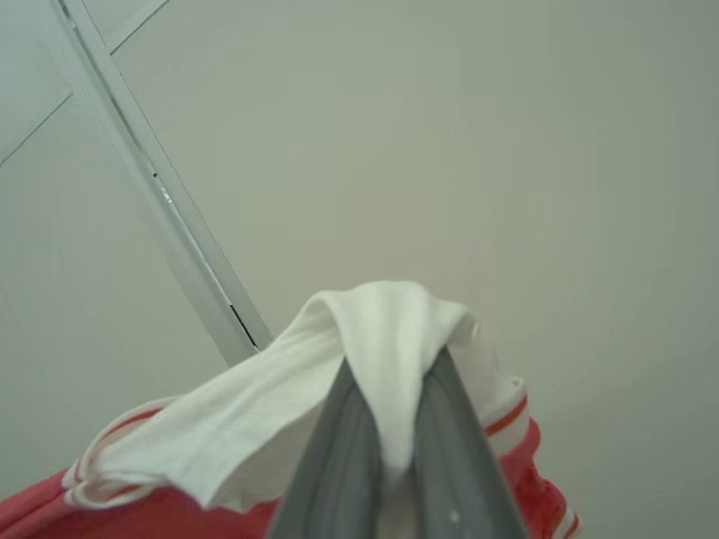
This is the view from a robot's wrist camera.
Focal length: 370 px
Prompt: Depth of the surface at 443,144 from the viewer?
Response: 45.5 cm.

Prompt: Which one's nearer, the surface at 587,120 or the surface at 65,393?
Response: The surface at 587,120.

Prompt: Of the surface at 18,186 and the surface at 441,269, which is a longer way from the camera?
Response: The surface at 18,186.

